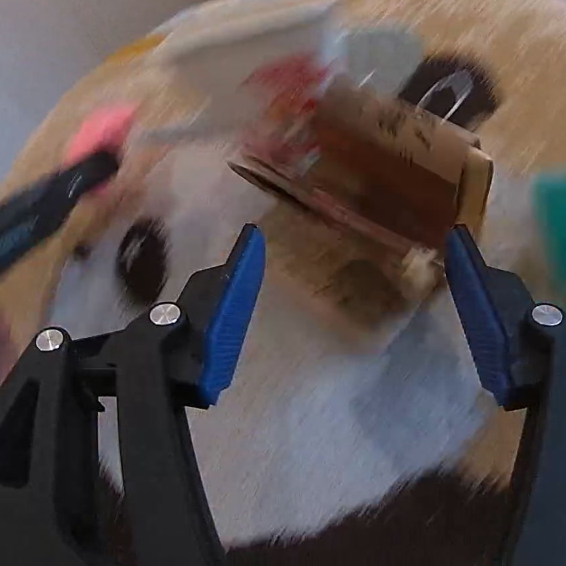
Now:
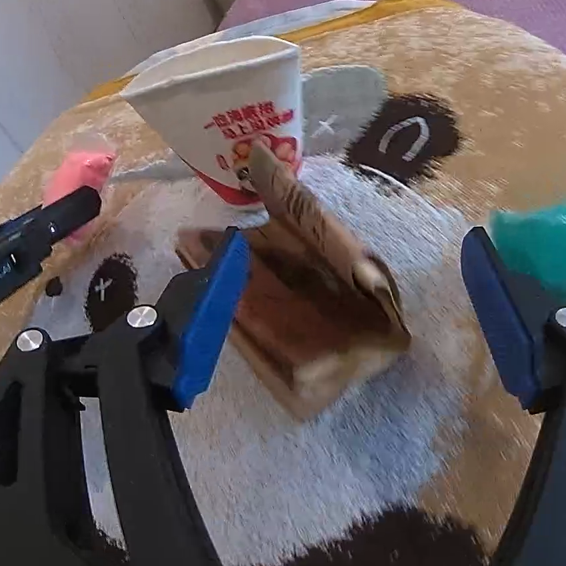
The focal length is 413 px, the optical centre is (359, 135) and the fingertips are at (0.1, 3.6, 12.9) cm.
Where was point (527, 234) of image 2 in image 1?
out of view
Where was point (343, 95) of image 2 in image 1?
[376, 56]
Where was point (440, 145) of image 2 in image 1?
[478, 106]
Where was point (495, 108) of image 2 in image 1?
[532, 71]
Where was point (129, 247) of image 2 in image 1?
[157, 210]
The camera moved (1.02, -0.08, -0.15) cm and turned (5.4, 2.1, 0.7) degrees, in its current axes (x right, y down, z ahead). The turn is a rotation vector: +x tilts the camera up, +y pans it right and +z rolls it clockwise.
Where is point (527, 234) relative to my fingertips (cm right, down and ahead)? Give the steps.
Same point in image 1: out of view, so can't triangulate
Depth by eye ≈ 12.1 cm
Right of the camera ≈ 5.4 cm
Down from the camera ≈ 3.1 cm
From the fingertips = (right, down, depth) - fingertips = (5.4, 3.1, 12.1) - (0.1, 3.6, 12.9) = (5.3, -0.5, -0.8) cm
Between the fingers? no
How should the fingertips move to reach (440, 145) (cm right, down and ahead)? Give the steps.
Same point in image 1: (478, 106)
Lens distortion: too large to triangulate
Depth by eye ≈ 18.5 cm
Right of the camera = (x - centre x) * depth / focal length = (440 - 359) * 18.5 / 413 = 3.6 cm
Down from the camera = (y - centre y) * depth / focal length = (145 - 135) * 18.5 / 413 = 0.4 cm
From the fingertips = (right, down, depth) - fingertips = (3.6, 0.4, 18.5) - (0.1, 3.6, 12.9) = (3.5, -3.2, 5.6) cm
Between the fingers? no
